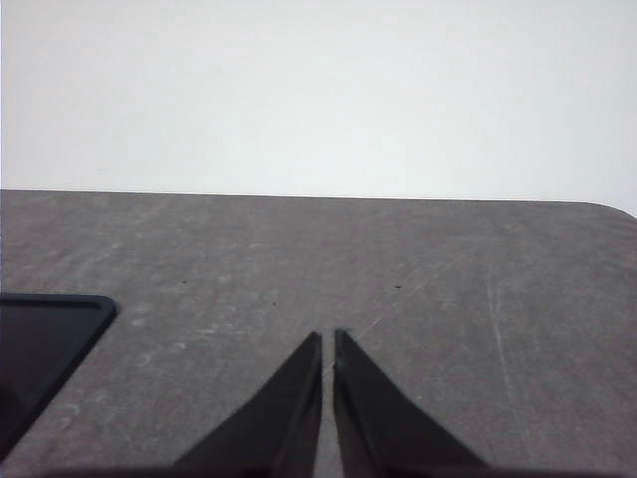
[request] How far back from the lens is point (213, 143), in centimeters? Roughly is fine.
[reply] about 71cm
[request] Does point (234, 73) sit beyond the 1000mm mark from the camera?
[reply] no
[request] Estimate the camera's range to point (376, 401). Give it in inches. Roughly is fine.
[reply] about 3in
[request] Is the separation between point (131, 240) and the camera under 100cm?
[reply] yes
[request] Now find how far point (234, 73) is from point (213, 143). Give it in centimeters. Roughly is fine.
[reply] about 11cm
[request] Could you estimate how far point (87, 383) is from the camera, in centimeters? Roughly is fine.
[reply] about 34cm
